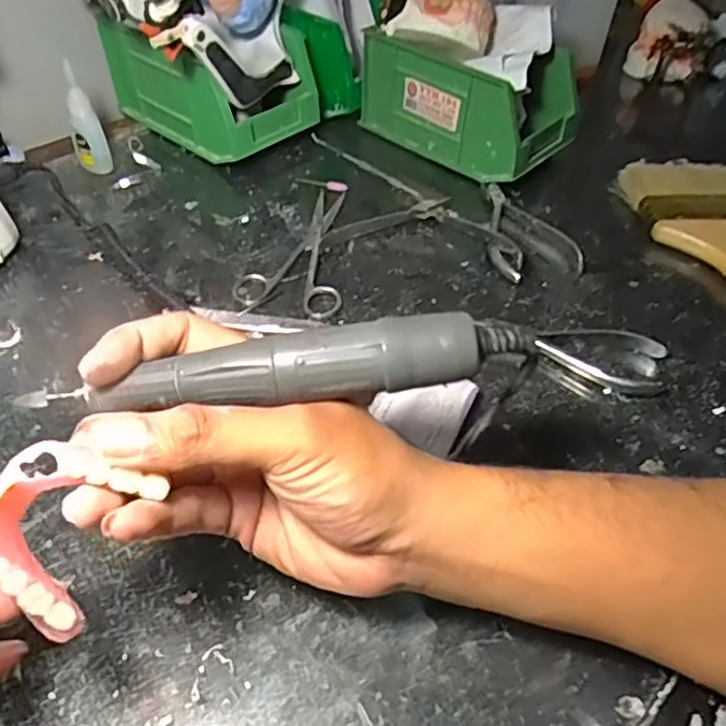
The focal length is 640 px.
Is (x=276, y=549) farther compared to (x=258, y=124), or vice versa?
(x=258, y=124)

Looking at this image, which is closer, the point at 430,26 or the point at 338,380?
the point at 338,380

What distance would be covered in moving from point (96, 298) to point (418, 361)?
0.926ft

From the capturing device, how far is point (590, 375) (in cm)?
38.9

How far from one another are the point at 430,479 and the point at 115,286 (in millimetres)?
290

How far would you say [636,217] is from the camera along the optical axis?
0.52m

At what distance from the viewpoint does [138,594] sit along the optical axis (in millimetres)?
291

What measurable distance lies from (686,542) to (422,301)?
0.24m

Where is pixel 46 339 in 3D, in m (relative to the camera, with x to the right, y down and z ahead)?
(-0.196, -0.014, 0.398)

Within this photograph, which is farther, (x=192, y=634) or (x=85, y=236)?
(x=85, y=236)

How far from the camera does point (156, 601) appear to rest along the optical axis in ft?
0.95

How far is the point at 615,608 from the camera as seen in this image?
0.804ft

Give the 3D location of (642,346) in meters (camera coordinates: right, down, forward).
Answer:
(0.177, -0.011, 0.407)

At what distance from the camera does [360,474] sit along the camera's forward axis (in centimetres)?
22.3

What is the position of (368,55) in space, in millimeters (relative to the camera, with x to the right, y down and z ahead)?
(5, -271, 565)

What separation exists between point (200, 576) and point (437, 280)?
10.06 inches

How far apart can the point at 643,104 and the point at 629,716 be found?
0.67 m

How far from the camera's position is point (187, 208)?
0.50 metres

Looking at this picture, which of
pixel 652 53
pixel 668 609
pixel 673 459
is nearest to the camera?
pixel 668 609

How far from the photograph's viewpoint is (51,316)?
16.28 inches

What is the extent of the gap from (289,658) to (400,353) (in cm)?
14.5

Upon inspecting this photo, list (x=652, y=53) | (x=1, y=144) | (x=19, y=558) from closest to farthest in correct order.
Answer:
(x=19, y=558) → (x=1, y=144) → (x=652, y=53)

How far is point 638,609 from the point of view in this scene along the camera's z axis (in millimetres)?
244
